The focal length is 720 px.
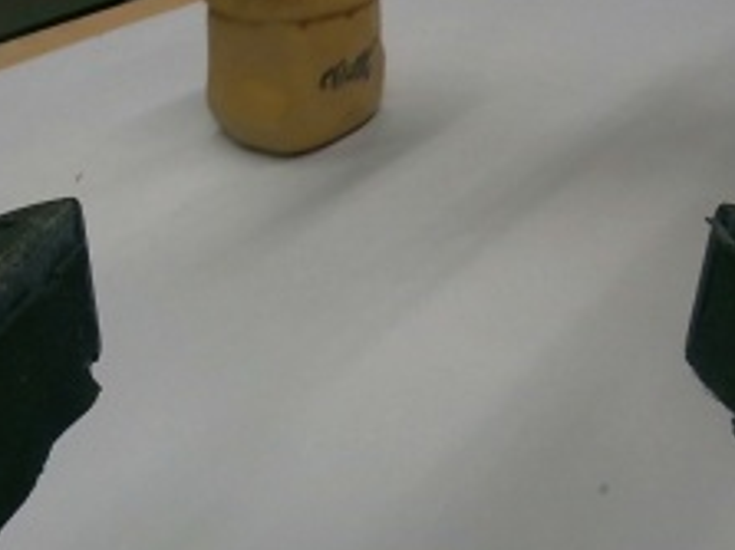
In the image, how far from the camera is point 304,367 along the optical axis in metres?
0.219

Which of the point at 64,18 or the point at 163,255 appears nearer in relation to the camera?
the point at 163,255

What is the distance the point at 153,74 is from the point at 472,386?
0.924ft

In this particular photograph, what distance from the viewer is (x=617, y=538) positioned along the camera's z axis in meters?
0.173

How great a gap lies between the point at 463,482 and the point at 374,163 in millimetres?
165

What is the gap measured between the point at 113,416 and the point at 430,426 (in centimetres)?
9.1

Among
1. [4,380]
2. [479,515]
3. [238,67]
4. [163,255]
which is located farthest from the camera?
[238,67]

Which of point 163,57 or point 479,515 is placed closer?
point 479,515

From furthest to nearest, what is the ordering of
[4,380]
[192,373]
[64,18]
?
[64,18]
[192,373]
[4,380]

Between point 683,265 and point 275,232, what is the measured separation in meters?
0.149

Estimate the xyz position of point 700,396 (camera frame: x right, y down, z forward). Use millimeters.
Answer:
(95, 35, 208)

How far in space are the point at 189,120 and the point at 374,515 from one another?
0.237m

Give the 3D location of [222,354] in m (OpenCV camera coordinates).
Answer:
(-0.046, 0.025, 0.224)

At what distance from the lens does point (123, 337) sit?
23.1 cm

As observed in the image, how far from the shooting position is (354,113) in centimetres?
32.5

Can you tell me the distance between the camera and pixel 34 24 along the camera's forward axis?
5.543 feet

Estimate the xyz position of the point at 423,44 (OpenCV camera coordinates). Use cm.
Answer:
(3.3, -13.6, 42.2)

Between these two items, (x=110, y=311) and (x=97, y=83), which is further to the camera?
(x=97, y=83)

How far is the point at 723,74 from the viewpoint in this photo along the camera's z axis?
1.241 ft

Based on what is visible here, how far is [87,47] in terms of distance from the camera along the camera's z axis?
1.421 feet

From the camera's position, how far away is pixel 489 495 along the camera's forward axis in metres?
0.183

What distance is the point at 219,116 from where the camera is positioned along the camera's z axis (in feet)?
1.050

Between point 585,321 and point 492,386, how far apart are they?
43mm
